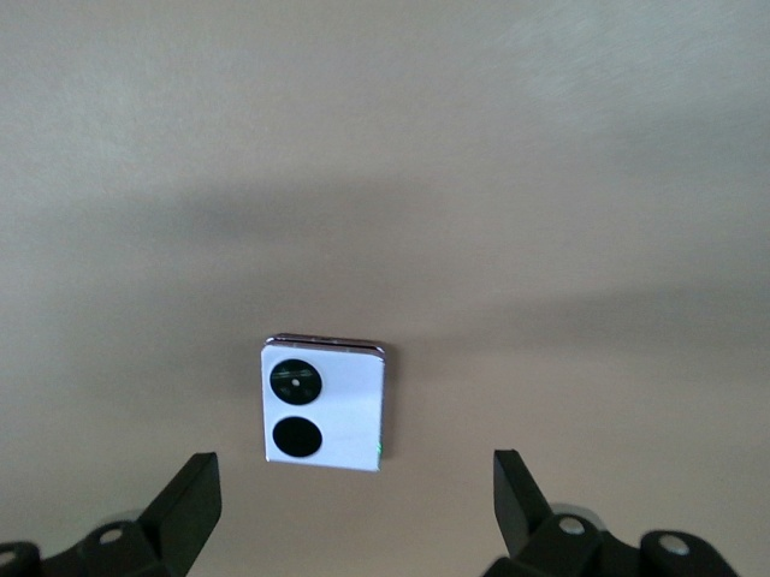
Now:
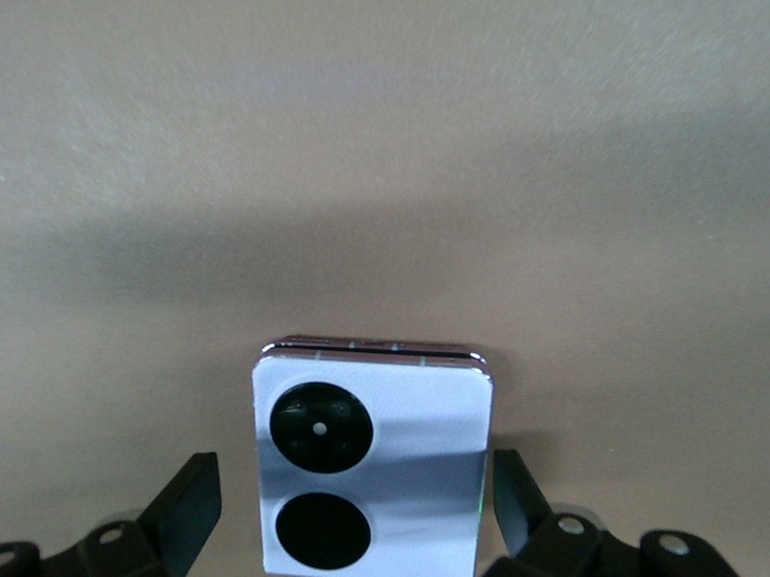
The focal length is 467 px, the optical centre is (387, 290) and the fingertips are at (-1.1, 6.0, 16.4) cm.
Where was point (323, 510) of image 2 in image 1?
[297, 425]
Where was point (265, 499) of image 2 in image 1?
[266, 419]
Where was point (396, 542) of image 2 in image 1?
[335, 444]
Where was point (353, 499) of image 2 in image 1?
[313, 420]
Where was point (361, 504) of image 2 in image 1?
[317, 423]
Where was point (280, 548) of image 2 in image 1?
[275, 446]
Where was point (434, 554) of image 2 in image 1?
[355, 451]
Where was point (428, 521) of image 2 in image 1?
[350, 433]
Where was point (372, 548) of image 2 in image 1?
[322, 446]
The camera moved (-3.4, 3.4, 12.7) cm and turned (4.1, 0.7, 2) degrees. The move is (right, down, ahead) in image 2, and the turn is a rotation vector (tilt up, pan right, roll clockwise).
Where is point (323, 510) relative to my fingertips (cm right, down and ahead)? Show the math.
Match in image 1: (297, 425)
Lens distortion: small
Without the rotation = (297, 425) rotated by (-4.1, -0.7, -2) degrees = (294, 466)
Disparity in y = 466 - 510 = -44 px
Pixels from centre = 466 - 290 = 176 px
Depth = (focal length * move down - pixels from centre * move ahead) / disparity = (467 * 3.4 - 176 * 12.7) / (-44) = (1587.8 - 2235.2) / (-44) = -647.4 / (-44) = 14.7 cm
Right of the camera = (x - centre x) * depth / focal length = (323 - 387) * 14.7 / 467 = -2.0 cm
Down from the camera = (y - centre y) * depth / focal length = (510 - 290) * 14.7 / 467 = 6.9 cm
From the fingertips = (right, down, depth) - fingertips = (-2.0, 6.9, 14.7) - (-1.1, 6.0, 16.4) = (-0.9, 0.9, -1.7) cm
Between the fingers? yes
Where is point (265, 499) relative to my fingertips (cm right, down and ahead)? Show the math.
Match in image 1: (266, 419)
Lens distortion: small
Without the rotation = (266, 419) rotated by (-4.1, -0.7, -2) degrees = (262, 461)
Disparity in y = 461 - 499 = -38 px
Pixels from centre = 461 - 290 = 171 px
Depth = (focal length * move down - pixels from centre * move ahead) / disparity = (467 * 3.4 - 171 * 12.7) / (-38) = (1587.8 - 2171.7) / (-38) = -583.9 / (-38) = 15.4 cm
Right of the camera = (x - centre x) * depth / focal length = (265 - 387) * 15.4 / 467 = -4.0 cm
Down from the camera = (y - centre y) * depth / focal length = (499 - 290) * 15.4 / 467 = 6.9 cm
From the fingertips = (right, down, depth) - fingertips = (-4.0, 6.9, 15.4) - (-1.1, 6.0, 16.4) = (-2.9, 0.9, -1.0) cm
Between the fingers? maybe
